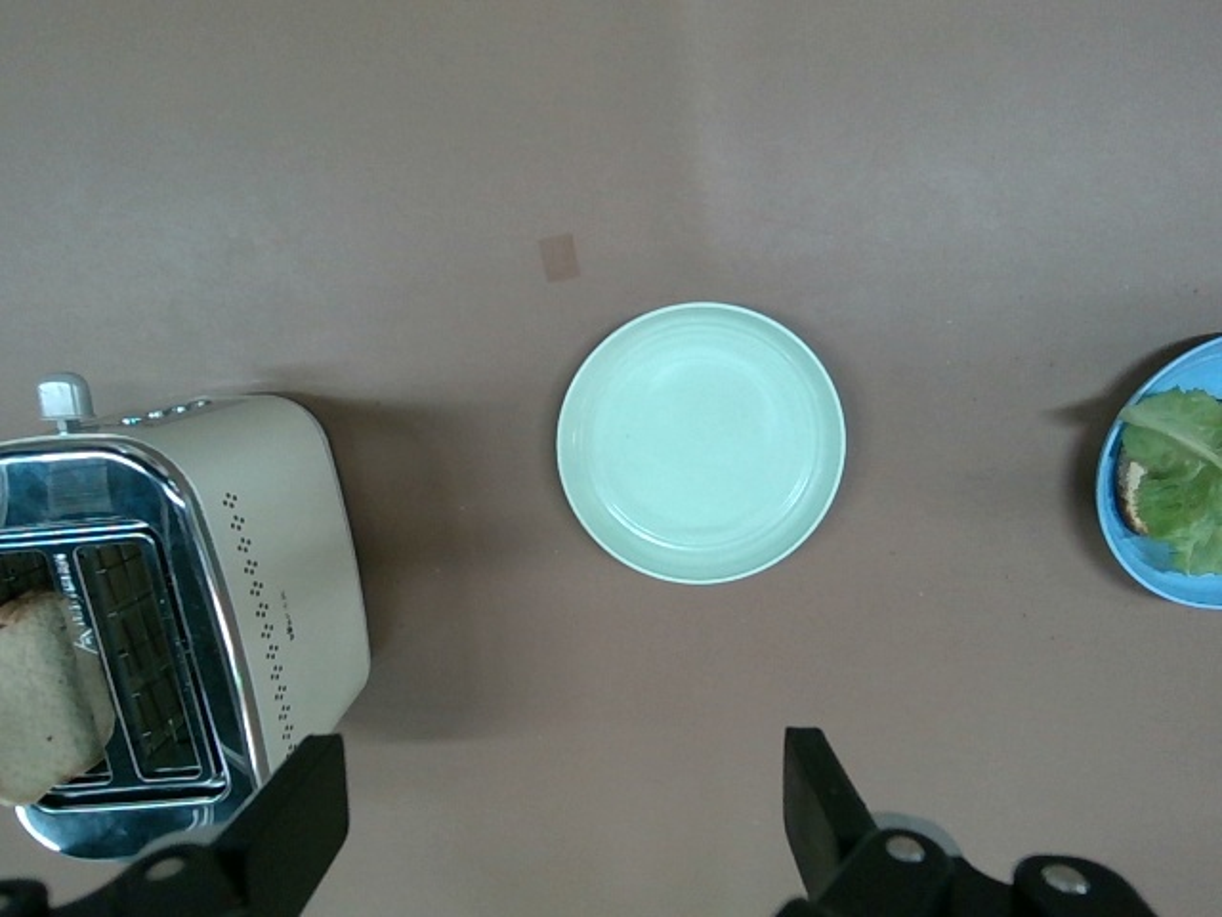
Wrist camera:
In a left-to-right mirrored copy of this picture, which half holds the lettuce: right or left?
left

Which direction, right or left, is a sideways-moving arm going if it passes over the lettuce before the toaster?
left

Turning the image 90 degrees clockwise, in which half would the toaster land, top or bottom?
top

